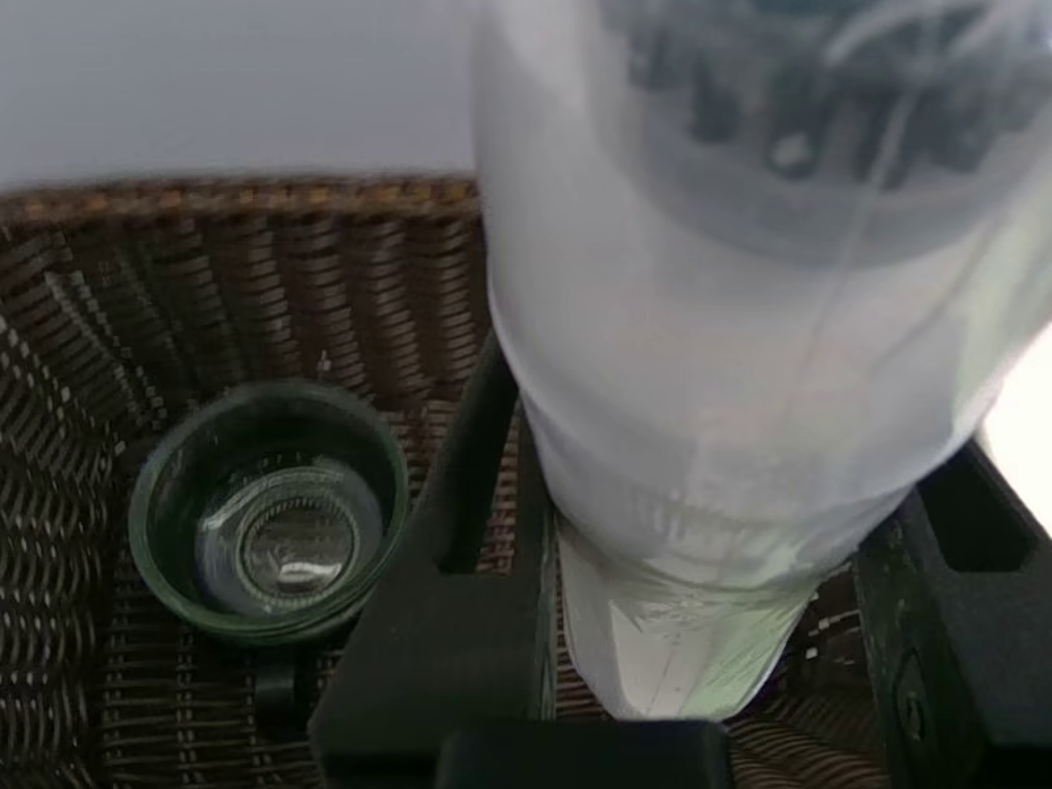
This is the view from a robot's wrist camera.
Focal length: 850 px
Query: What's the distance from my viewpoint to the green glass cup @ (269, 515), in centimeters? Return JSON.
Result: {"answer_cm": 26.2}
